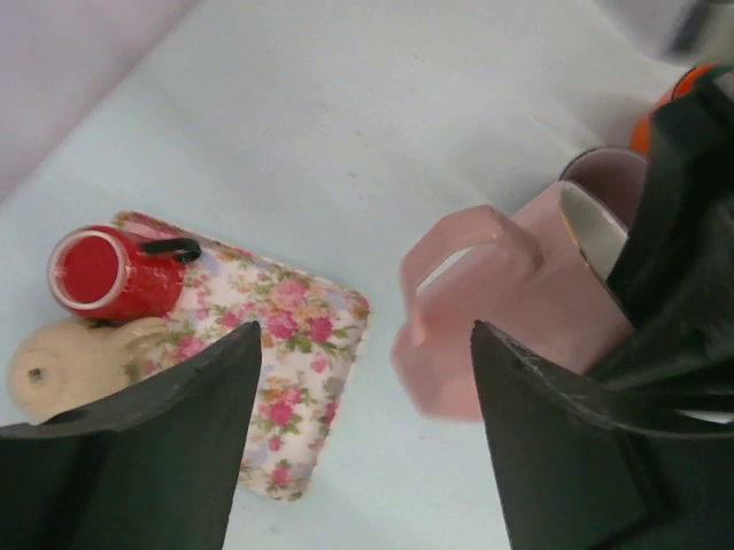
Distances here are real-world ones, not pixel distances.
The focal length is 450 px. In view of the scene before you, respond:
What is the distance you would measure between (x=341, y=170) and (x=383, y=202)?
0.184ft

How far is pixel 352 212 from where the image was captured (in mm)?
464

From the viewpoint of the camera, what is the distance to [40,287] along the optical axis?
1.598 ft

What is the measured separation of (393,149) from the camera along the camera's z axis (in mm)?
467

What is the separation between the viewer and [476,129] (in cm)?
46.1

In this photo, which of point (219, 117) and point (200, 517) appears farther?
point (219, 117)

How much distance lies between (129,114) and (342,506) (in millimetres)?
477

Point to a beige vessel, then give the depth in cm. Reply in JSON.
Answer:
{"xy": [59, 366], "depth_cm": 37.9}

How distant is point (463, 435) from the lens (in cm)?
42.9

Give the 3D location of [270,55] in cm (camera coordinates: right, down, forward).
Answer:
(-10.6, -24.2, 49.4)

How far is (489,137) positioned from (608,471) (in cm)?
44.2

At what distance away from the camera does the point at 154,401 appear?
8.7 centimetres

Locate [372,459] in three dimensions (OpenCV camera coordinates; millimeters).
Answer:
(6, 180, 434)

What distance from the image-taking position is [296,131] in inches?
18.91

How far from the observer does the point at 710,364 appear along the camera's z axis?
11.7cm

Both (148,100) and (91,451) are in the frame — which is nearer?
(91,451)

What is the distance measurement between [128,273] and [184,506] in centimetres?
34.6

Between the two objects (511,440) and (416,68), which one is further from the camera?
(416,68)

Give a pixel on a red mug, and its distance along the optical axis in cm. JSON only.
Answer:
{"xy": [109, 272], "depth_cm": 38.7}
